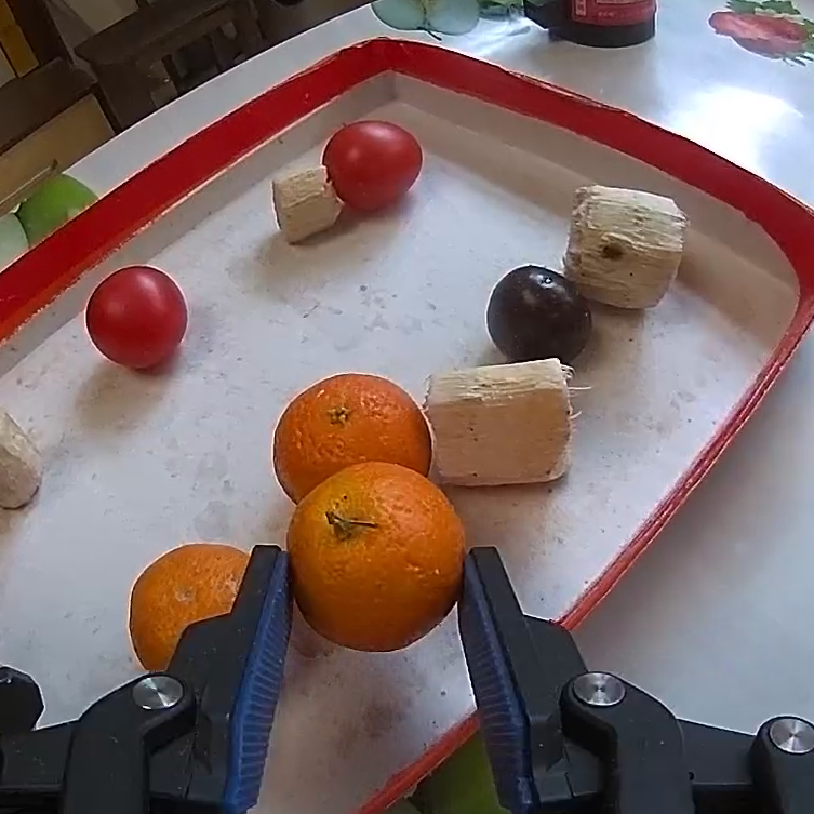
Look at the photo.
Facing the same way as the lens, would the red-rimmed white tray located at (x=161, y=462) be off to your right or left?
Answer:
left
For someone facing the camera, would it be right to tell them the dark plum-looking fruit located at (x=539, y=316) is on their right compared to the orange located at (x=377, y=539)?
Answer:
no
If the camera faces along -z, as in OpenGL, which would have the smaller z coordinate, the orange located at (x=377, y=539) or the dark plum-looking fruit located at (x=539, y=316)?
Answer:
the dark plum-looking fruit
To slide the orange located at (x=377, y=539) away from the dark plum-looking fruit located at (x=539, y=316), which way do I push it, right or left, from the camera's view?
Answer:
left
When rendering a z-buffer whose values increase with distance from the camera, which has the smaller value, the orange located at (x=377, y=539) or the dark plum-looking fruit located at (x=539, y=316)?
Answer:
the orange
